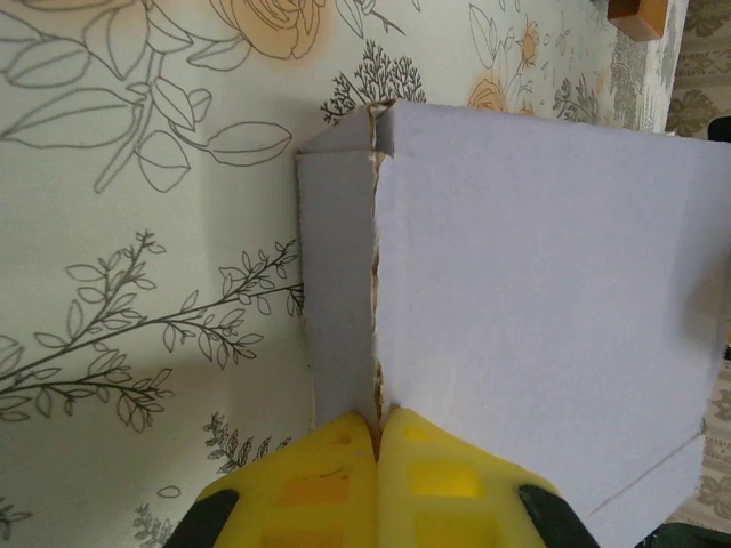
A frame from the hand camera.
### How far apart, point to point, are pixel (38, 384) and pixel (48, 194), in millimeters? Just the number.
28

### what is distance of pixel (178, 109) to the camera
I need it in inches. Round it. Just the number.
3

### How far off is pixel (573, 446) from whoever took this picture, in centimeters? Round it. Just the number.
14

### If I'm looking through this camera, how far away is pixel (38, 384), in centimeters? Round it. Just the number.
7

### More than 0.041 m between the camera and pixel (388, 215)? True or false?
True.

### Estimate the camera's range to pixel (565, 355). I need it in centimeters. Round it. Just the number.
13

